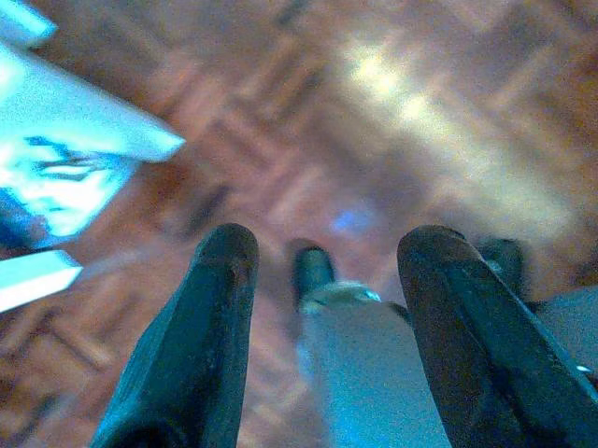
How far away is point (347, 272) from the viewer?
666mm

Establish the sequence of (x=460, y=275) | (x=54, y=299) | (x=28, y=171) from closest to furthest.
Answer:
(x=460, y=275)
(x=28, y=171)
(x=54, y=299)

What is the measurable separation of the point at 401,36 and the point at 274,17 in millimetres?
215

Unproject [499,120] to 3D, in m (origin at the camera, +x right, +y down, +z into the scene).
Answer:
(0.340, -0.178, 0.648)

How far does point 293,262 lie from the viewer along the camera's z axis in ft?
2.185

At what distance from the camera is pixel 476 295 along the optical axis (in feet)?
0.220

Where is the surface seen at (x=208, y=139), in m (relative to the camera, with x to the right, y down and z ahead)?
(-0.158, -0.144, 0.646)

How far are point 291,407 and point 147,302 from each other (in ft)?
1.044

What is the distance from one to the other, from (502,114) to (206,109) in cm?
50.7

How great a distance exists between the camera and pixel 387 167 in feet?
2.131

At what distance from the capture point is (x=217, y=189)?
2.145 feet

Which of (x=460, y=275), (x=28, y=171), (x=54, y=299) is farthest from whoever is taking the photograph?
(x=54, y=299)

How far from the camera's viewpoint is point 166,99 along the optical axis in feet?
2.115

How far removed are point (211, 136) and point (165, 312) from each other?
61.7 cm

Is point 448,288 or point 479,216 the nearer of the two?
point 448,288

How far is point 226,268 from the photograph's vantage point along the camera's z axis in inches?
2.80

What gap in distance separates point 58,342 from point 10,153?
338mm

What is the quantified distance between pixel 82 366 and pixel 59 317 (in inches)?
3.85

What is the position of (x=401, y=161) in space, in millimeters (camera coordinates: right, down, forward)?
(170, -106, 649)

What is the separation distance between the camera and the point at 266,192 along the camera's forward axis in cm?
65.4

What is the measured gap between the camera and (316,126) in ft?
2.113

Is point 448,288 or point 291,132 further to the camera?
point 291,132

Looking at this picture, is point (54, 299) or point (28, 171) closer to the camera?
point (28, 171)
